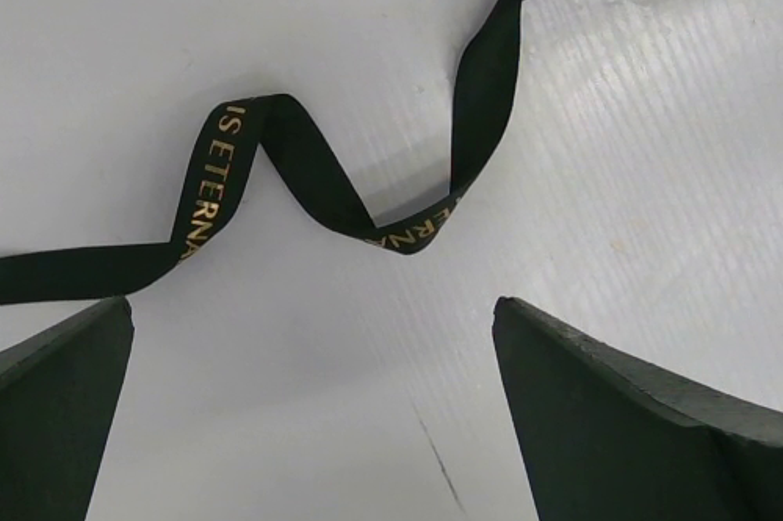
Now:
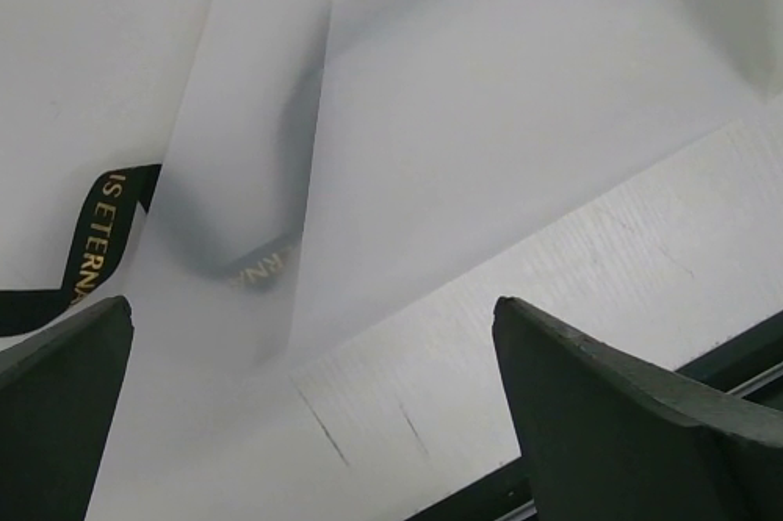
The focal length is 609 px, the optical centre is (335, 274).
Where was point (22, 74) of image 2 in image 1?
out of view
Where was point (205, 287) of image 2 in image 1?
[331, 246]
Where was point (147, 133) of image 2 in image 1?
[276, 59]
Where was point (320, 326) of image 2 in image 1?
[462, 305]
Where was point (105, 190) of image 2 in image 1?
[222, 125]
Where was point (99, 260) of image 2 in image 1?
[213, 208]
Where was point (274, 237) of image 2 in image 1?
[419, 195]
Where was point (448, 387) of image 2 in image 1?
hidden
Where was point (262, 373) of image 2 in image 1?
[387, 350]
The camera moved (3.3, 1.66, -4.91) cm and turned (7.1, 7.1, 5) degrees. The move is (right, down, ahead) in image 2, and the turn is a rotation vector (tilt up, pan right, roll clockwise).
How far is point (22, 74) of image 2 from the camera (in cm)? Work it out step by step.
Same point in image 1: out of view, so can't triangulate
Depth by eye ≈ 30.5 cm
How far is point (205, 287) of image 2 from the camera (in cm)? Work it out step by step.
Same point in image 1: (331, 246)
Lens distortion: small
Corrected for the turn = (331, 246) rotated by (-7.1, -7.1, -5) degrees = (256, 325)
Disparity in x = 256 - 205 = 51 px
Pixels from centre = 256 - 335 = -79 px
Depth = (focal length * move right - pixels from centre * move ahead) / disparity = (609 * 3.3 - (-79) * (-4.91)) / 51 = (2009.7 - 387.89) / 51 = 1621.81 / 51 = 31.8 cm
